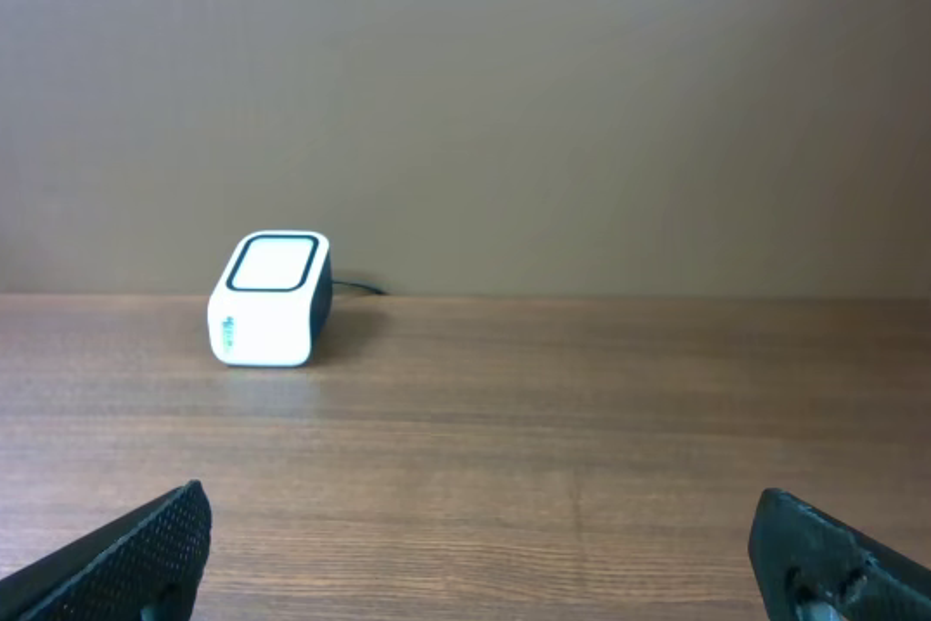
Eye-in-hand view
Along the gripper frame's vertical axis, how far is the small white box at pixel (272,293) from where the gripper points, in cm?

Down: 11.8 cm.

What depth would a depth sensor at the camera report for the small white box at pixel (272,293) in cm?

~48.7 cm.

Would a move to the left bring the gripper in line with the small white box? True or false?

True.

